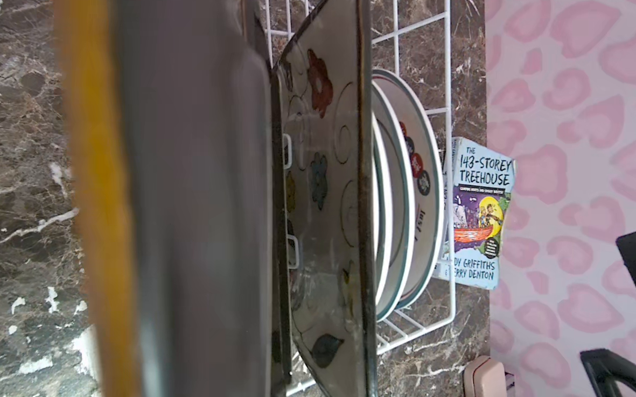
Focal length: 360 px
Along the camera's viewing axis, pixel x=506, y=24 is 0.72 m out.
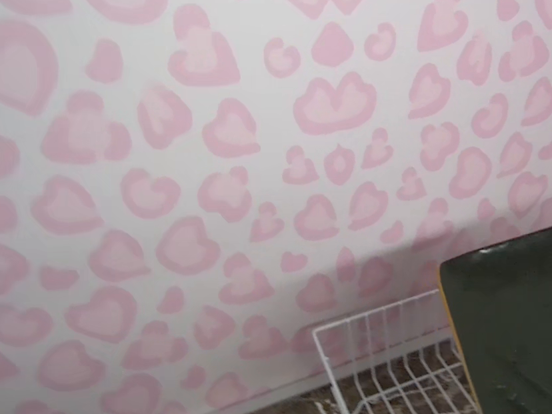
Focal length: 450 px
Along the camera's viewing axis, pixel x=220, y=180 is 0.52 m out.
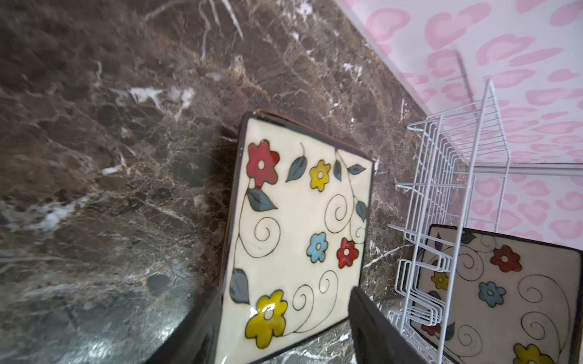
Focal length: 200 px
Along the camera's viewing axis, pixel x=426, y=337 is 0.40 m out.
